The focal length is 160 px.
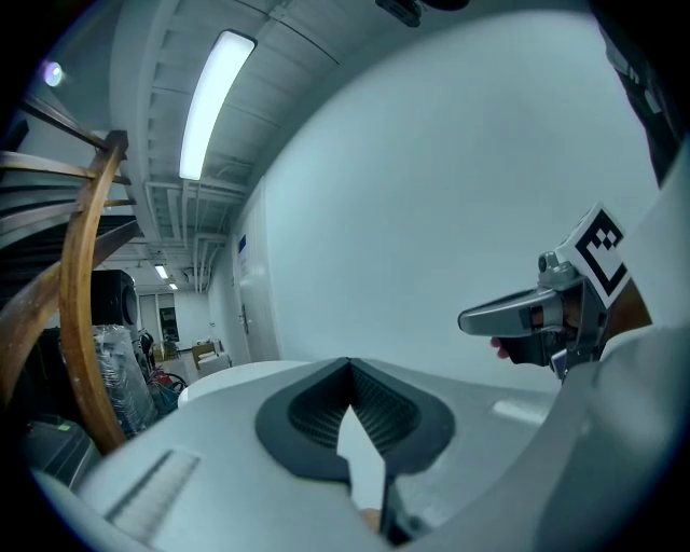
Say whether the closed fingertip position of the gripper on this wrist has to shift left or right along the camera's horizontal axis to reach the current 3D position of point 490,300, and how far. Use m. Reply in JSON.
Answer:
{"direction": "right", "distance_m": 0.344}

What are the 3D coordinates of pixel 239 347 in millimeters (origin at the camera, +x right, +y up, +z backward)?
(-1432, -929, -1863)

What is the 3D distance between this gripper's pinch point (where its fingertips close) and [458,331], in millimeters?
399

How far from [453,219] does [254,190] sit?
4.853 ft

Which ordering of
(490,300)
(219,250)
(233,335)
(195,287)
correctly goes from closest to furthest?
(490,300) → (233,335) → (219,250) → (195,287)

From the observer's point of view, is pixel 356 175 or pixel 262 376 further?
pixel 262 376

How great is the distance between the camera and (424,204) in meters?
0.412

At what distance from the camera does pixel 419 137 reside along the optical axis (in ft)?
1.270

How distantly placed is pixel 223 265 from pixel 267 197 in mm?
1814

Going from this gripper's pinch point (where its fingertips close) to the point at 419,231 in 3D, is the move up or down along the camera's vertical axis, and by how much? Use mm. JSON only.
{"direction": "up", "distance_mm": 189}

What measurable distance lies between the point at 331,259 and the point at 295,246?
0.900ft

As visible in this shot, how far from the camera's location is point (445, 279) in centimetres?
39.0

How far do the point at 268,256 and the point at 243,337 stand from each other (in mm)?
1269

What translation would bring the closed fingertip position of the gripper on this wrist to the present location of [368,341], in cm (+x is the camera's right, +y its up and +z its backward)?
(7.0, -17.0, -44.6)

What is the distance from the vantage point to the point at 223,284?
2.223 metres

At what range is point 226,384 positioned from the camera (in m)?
0.540

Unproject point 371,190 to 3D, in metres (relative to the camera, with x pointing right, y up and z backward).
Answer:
(0.087, 0.308, -0.517)

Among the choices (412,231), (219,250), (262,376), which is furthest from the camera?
(219,250)

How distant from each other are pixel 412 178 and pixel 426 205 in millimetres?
101

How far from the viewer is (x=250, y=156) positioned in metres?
1.217

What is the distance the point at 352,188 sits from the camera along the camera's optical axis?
0.568 m

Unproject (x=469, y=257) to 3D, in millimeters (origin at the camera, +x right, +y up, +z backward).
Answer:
(309, 55, -348)

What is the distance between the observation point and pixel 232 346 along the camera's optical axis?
224.9cm

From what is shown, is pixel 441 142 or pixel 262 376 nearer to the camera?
pixel 441 142

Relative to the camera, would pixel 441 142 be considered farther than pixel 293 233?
No

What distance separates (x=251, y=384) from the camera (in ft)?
1.802

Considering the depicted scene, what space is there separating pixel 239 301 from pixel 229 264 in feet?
2.223
